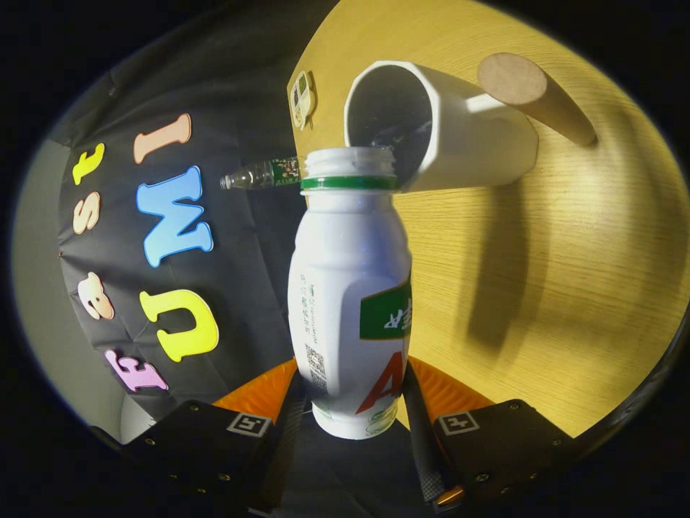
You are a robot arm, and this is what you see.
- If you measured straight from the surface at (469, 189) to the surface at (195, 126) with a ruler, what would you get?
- 983 millimetres
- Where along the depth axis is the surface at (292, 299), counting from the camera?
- 97 millimetres
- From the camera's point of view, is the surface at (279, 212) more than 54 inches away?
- no
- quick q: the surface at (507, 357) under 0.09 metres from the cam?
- no
